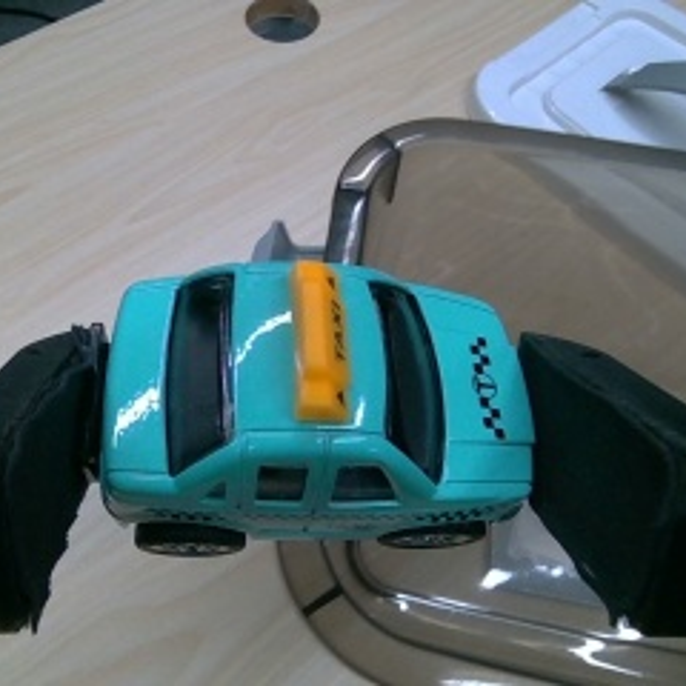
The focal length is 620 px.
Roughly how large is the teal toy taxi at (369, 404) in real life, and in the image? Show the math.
Real span ≈ 5.9 cm
Edge pixels: (105, 411), (528, 400)
Span in pixels = √((528 − 105)² + (411 − 400)²) = 423 px
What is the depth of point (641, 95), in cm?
37.6
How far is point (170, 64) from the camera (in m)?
0.394
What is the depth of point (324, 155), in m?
0.361
